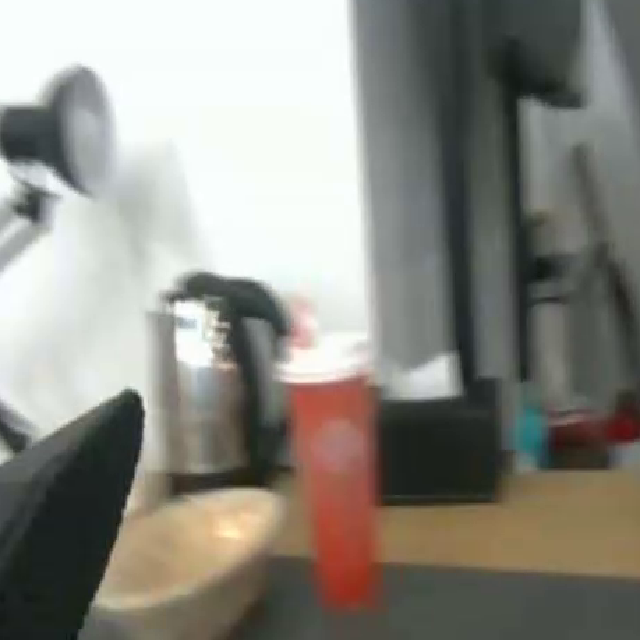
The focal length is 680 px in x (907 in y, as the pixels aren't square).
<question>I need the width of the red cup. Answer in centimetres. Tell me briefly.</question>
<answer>Maybe 7.2 cm.</answer>
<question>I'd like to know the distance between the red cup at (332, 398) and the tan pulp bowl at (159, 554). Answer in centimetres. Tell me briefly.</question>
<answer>Roughly 22.3 cm in a straight line.</answer>
